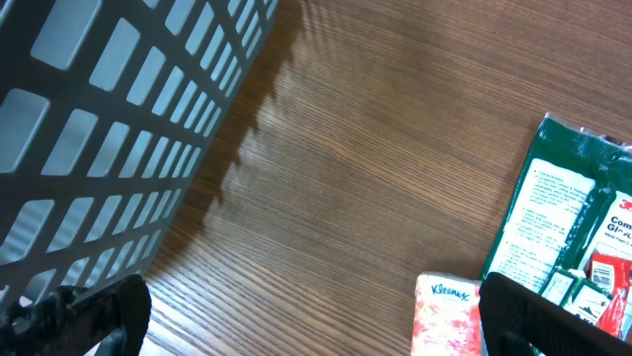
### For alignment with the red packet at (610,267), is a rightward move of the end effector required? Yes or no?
yes

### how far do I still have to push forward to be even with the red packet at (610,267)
13.7 cm

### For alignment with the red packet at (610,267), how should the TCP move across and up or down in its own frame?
right 24.8 cm, then down 11.2 cm

